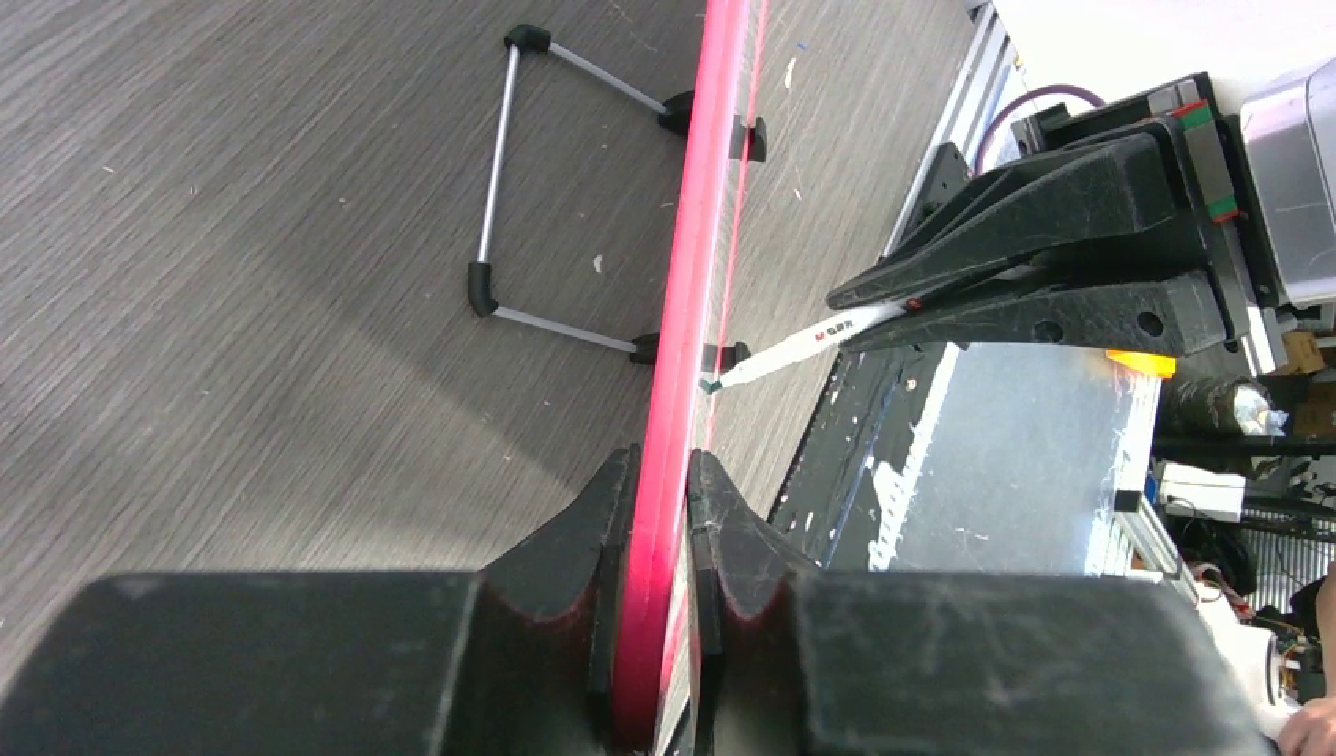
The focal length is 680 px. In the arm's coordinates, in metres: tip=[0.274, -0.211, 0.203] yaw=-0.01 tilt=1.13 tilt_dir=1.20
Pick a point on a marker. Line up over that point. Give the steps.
Marker: at (842, 326)
Spot straight below the gripper: (399, 468)
Gap right in the picture ~ 0.114 m
Gap up in the picture ~ 0.052 m
Picture right, in the arm's axes = (cos(yaw), sin(yaw)) = (cos(-0.01), sin(-0.01)) = (1.000, -0.010)
Picture up, in the arm's axes = (-sin(yaw), cos(yaw)) = (0.010, 1.000)
Move = gap right * picture right + gap up * picture up = 0.114 * (1.000, -0.010) + 0.052 * (0.010, 1.000) = (0.115, 0.051) m
New position = tip + move = (0.274, -0.211) + (0.115, 0.051) = (0.389, -0.160) m
Distance to move = sqrt(0.115**2 + 0.051**2) = 0.126 m
Lined up already (within 0.02 m)? 0.126 >= 0.02, so no
